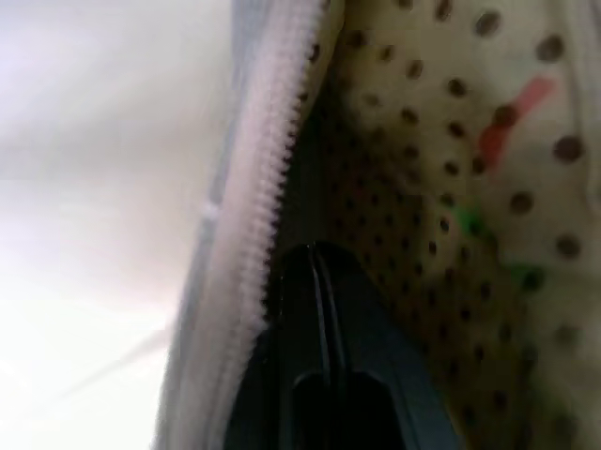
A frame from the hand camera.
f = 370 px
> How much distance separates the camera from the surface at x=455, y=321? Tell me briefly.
The depth is 78 mm.
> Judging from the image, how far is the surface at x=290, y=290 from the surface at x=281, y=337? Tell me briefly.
Around 10 mm.
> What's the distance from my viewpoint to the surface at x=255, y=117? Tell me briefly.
Estimated at 61 mm.
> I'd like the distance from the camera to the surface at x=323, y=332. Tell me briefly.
62 mm.
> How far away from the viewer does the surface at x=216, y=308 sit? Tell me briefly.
Roughly 61 mm.
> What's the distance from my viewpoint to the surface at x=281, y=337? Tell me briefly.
Roughly 62 mm from the viewpoint.
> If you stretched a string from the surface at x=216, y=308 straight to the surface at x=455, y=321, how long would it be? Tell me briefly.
~50 mm
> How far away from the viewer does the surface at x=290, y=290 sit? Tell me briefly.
68 mm.
